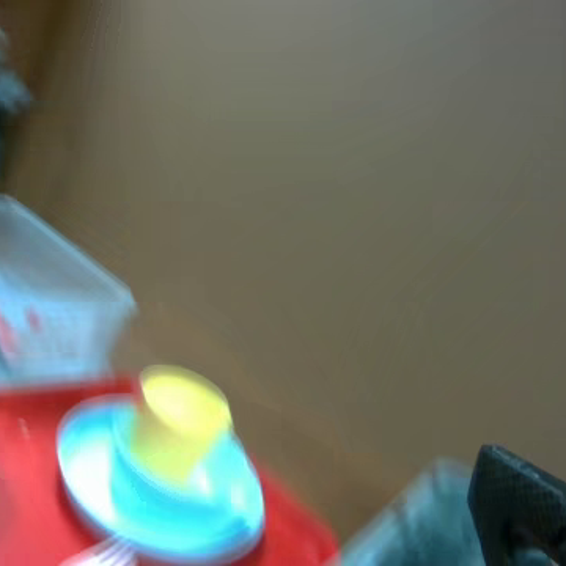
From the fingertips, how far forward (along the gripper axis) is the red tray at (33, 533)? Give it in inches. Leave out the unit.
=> 6.7
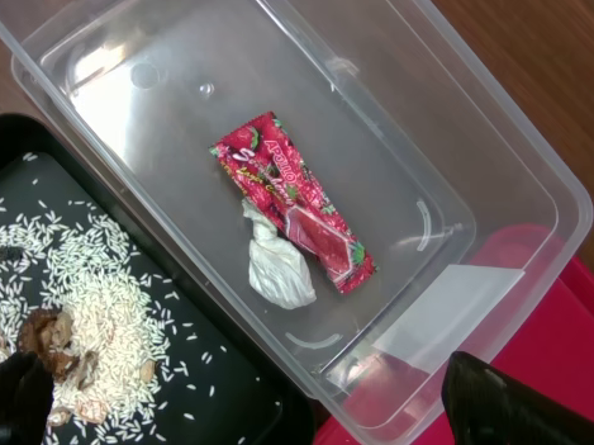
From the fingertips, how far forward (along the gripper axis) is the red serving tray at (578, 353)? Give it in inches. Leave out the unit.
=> 7.0
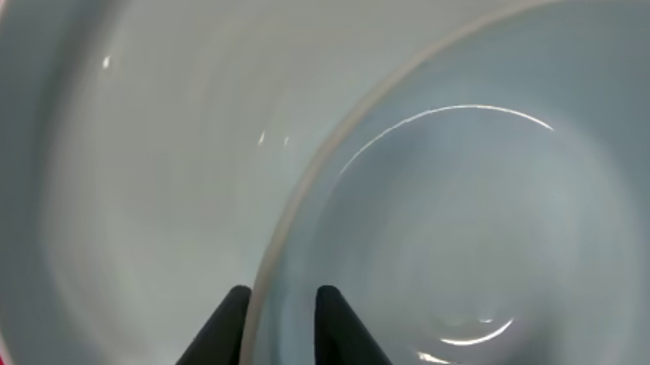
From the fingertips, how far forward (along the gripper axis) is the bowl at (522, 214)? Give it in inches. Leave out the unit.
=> 1.3
